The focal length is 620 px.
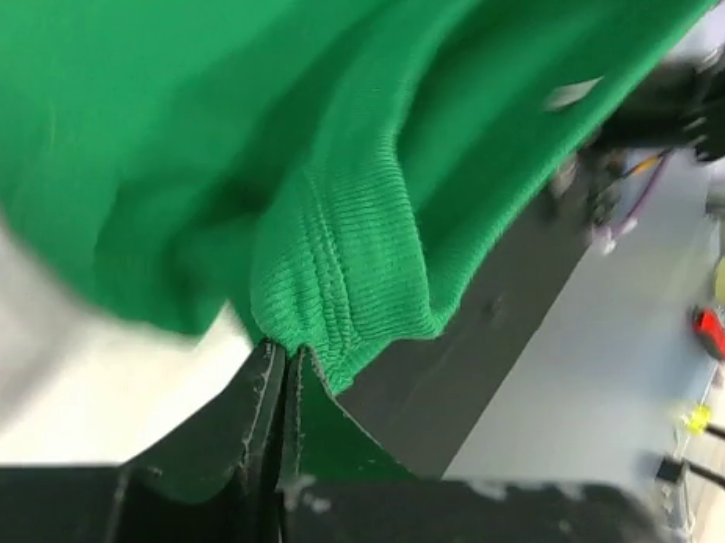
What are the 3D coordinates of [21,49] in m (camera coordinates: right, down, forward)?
(-0.090, -0.059, 0.155)

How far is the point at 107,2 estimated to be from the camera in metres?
0.17

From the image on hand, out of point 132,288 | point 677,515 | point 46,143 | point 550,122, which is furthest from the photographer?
point 677,515

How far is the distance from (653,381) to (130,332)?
2.020ft

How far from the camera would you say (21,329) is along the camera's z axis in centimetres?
16.8

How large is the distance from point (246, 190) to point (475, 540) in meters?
0.18

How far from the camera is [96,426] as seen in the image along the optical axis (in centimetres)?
18.9

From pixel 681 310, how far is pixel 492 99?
58.9 cm

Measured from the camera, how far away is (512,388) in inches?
16.37

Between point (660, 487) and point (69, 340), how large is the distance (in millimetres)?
741

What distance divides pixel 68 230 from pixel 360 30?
128 mm

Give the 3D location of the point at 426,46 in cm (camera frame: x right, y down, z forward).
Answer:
(2.0, -7.1, 19.7)

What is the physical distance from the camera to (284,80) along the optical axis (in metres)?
0.21

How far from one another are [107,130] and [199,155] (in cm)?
3.1

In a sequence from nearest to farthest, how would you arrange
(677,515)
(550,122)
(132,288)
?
(132,288), (550,122), (677,515)

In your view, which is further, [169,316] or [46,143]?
[169,316]

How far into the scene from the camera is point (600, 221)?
19.20 inches

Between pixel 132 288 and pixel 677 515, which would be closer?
pixel 132 288

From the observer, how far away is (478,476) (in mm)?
395

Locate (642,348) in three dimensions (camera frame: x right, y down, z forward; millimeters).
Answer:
(271, 75, 621)

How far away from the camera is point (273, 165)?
206mm

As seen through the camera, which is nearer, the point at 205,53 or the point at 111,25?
the point at 111,25

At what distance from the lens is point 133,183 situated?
0.18 metres
